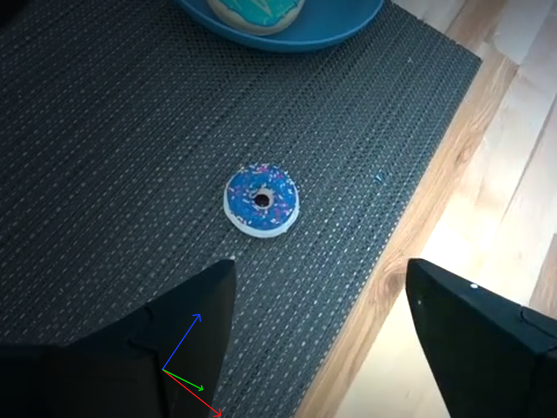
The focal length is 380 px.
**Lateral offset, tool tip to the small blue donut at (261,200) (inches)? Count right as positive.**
-1.2

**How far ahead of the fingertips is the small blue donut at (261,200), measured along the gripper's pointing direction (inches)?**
5.7

